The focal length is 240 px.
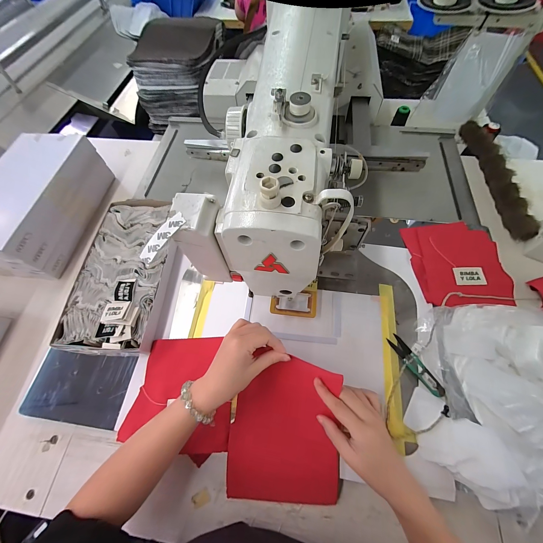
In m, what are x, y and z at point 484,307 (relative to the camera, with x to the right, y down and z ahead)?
(0.354, 0.060, 0.397)

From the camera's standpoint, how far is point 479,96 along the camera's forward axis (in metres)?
0.703

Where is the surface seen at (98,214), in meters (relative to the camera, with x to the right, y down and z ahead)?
(-0.436, -0.143, 0.602)

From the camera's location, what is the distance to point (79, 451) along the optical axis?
0.369 metres

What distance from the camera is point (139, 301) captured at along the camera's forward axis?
423mm

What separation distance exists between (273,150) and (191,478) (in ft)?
1.521

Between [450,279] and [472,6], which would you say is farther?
[472,6]

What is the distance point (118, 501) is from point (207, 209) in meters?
0.342

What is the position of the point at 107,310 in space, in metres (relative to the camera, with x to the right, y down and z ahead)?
(-0.282, 0.068, 0.411)

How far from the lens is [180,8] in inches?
53.83

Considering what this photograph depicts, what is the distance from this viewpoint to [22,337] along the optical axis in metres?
0.459

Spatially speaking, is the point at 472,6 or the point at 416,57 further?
the point at 416,57

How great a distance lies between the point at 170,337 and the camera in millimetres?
429

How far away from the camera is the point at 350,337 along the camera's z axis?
1.359ft

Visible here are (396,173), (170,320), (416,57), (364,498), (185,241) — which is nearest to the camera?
(185,241)

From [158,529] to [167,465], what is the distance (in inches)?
4.39

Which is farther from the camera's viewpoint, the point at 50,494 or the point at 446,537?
the point at 50,494

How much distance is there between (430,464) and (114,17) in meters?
2.185

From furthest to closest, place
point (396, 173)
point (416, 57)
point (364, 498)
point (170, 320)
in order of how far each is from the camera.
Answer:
point (416, 57) → point (396, 173) → point (170, 320) → point (364, 498)

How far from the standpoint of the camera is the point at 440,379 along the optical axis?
36.9 cm

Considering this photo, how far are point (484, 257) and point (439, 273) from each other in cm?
10.1

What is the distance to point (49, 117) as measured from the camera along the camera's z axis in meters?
1.022

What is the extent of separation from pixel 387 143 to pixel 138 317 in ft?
2.278
